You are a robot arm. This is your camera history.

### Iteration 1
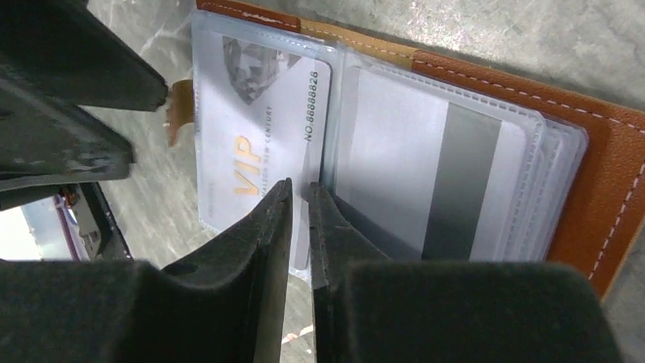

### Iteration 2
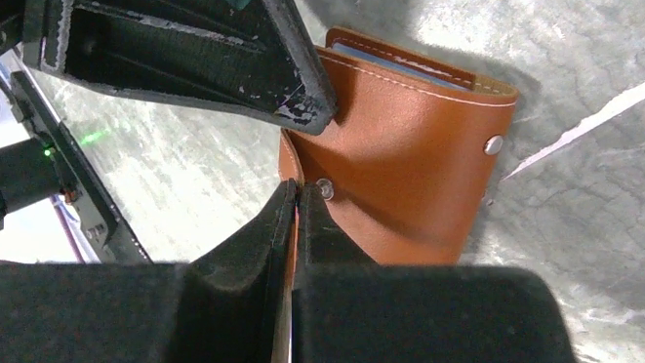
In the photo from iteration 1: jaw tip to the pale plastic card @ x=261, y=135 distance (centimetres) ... 2.4
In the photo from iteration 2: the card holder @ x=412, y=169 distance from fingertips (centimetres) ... 4.0
